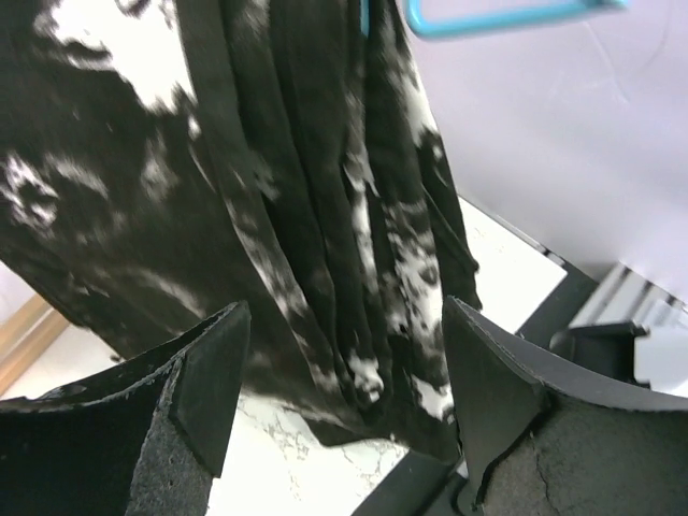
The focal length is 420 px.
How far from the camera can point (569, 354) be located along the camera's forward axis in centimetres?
30.4

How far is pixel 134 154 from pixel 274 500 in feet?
0.905

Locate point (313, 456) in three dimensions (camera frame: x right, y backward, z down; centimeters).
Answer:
(-3.1, -35.0, 16.5)

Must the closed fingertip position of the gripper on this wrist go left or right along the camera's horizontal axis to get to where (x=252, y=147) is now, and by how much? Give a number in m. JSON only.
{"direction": "left", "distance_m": 0.037}

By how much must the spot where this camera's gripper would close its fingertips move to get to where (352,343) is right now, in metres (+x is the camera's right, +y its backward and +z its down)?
(0.003, -0.078, 0.027)

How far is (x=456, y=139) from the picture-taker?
62.8cm

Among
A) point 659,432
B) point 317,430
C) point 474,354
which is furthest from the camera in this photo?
point 317,430

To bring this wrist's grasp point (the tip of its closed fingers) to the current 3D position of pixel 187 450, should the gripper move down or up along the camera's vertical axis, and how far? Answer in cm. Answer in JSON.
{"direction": "down", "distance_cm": 2.5}

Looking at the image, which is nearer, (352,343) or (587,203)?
(352,343)

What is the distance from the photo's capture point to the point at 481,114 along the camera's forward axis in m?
0.586

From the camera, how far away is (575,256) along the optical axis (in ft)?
1.946

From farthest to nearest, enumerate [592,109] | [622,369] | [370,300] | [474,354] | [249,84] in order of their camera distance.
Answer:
[592,109]
[622,369]
[370,300]
[249,84]
[474,354]

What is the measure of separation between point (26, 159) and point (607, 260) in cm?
63.0

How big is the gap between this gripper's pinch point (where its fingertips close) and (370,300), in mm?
74

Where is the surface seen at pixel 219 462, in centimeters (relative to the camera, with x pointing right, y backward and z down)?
(-3.7, -11.8, 5.8)

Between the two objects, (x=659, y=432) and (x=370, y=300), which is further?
(x=370, y=300)

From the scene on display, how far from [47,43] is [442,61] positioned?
1.737 ft

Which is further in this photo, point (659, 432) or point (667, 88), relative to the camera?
point (667, 88)

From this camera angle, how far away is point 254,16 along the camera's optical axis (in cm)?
14.6

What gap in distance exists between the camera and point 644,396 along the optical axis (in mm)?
68

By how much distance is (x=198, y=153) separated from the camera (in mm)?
169

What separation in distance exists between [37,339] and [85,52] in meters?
0.309

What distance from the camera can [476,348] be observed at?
0.371ft

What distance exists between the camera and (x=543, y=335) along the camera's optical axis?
1.547 feet

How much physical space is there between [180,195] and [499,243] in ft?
1.514

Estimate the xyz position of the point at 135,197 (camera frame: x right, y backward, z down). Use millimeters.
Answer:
(-98, -193, -29)
